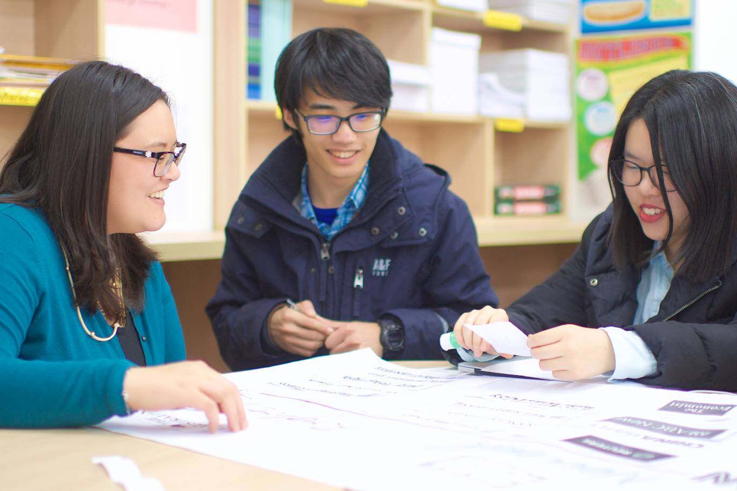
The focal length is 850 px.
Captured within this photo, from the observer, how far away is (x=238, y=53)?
257cm

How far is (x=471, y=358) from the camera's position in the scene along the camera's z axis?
1.32 m

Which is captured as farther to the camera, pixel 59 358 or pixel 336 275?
pixel 336 275

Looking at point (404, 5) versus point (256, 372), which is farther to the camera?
point (404, 5)

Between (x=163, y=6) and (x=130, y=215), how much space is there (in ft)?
4.80

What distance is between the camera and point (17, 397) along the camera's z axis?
0.93 metres

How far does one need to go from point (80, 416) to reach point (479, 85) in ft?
8.79

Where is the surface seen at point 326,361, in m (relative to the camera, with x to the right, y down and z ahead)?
(-0.06, 0.18, 1.31)

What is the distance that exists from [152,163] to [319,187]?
679mm

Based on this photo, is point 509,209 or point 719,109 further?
point 509,209

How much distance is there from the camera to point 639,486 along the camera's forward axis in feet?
2.44

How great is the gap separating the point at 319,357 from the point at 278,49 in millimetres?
1546

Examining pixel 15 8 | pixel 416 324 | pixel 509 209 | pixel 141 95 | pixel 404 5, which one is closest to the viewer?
pixel 141 95

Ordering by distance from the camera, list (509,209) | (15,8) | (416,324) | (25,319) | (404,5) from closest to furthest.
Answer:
(25,319) < (416,324) < (15,8) < (404,5) < (509,209)

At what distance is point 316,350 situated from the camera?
5.61 ft

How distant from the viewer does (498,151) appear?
383 cm

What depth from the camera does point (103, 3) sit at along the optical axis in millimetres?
2162

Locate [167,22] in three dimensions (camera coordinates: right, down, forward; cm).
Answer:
(-61, -67, 255)

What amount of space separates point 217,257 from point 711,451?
1.58 m

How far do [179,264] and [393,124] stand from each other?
1049 mm

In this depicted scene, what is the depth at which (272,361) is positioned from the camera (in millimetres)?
1789

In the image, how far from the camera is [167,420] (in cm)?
99

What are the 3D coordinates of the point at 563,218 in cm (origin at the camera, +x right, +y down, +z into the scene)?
(84, -12, 368)
